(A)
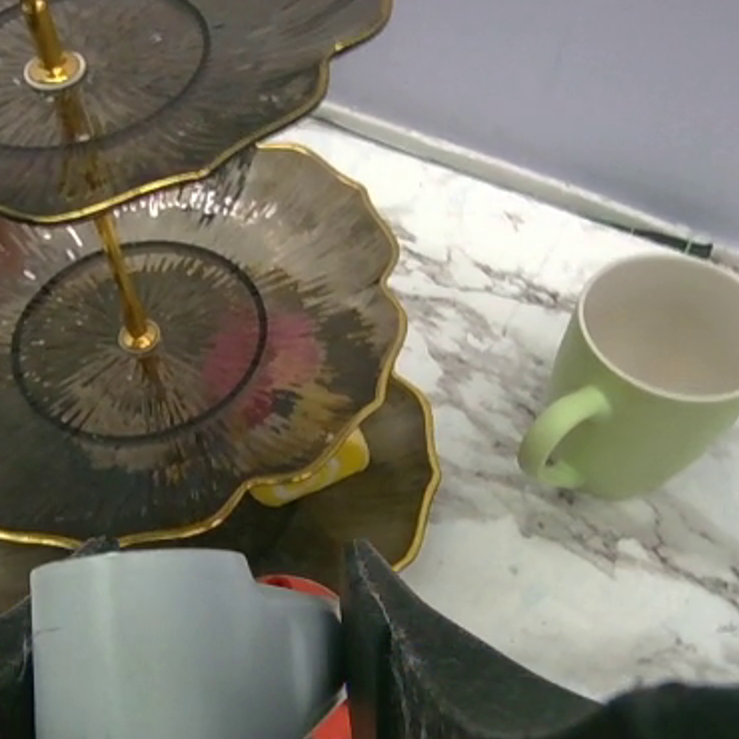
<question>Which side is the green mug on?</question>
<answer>right</answer>
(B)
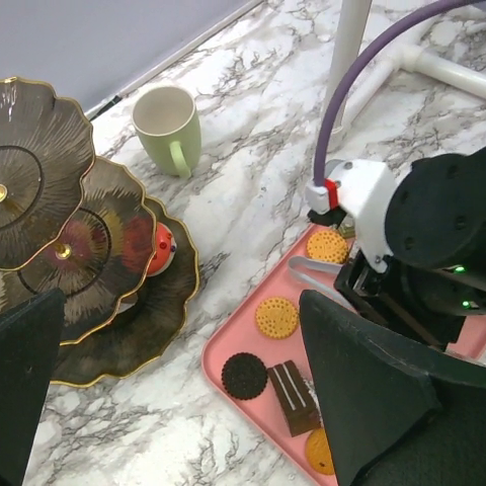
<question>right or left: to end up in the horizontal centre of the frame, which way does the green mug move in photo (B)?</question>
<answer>right</answer>
